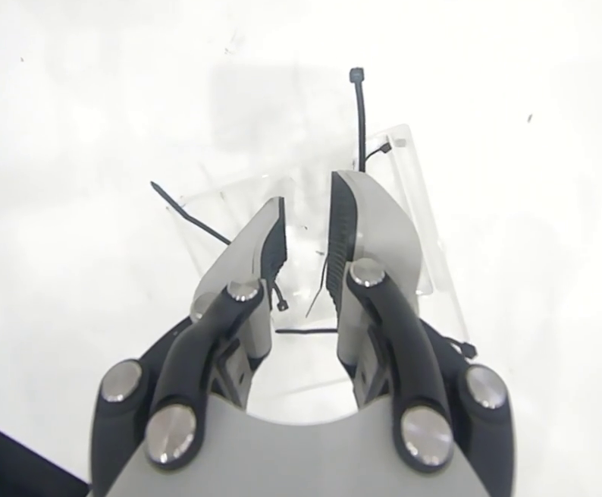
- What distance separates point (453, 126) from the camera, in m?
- ~0.143 m
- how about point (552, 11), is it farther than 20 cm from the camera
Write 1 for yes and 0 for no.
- 0
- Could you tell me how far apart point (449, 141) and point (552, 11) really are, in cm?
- ~6.3 cm
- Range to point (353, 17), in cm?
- ~13.0 cm
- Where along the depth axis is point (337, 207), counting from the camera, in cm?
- ~10.9 cm
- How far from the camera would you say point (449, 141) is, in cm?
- ~14.6 cm
